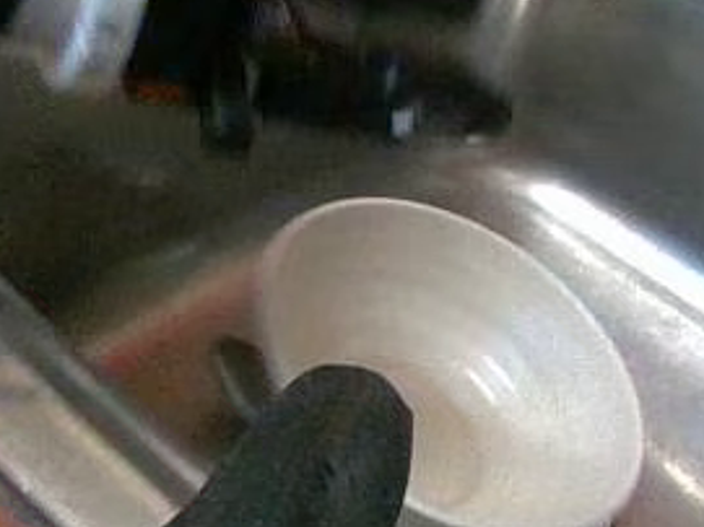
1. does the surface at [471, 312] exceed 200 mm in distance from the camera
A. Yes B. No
A
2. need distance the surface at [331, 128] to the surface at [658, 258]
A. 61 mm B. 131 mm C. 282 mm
C
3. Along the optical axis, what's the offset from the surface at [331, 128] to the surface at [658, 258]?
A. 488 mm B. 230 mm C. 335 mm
B
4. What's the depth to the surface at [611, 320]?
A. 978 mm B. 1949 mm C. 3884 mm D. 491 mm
D
